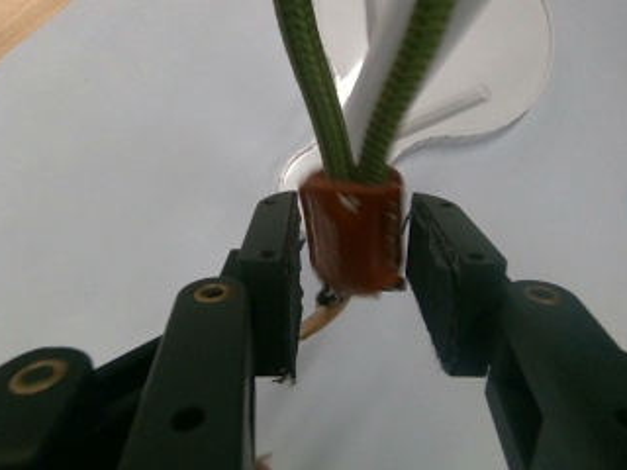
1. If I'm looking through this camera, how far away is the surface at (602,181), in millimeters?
288 millimeters
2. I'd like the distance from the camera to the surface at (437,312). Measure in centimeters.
9 centimeters
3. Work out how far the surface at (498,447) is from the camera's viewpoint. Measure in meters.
0.25 meters
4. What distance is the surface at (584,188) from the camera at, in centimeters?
29 centimeters
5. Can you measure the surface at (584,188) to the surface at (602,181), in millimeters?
16 millimeters
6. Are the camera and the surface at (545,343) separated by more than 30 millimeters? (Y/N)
Y
